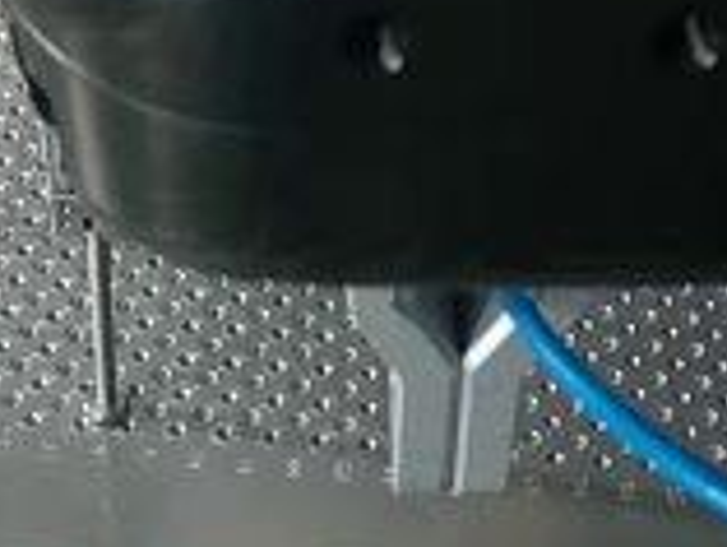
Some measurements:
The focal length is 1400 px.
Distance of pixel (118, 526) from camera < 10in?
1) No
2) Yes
1
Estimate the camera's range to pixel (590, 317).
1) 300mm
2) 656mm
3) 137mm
2
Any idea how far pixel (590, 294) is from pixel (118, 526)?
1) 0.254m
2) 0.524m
1
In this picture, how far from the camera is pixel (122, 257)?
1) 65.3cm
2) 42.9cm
1
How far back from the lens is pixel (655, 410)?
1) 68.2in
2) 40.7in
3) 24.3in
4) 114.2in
3
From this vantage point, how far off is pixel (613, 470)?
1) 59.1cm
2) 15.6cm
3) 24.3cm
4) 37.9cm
1
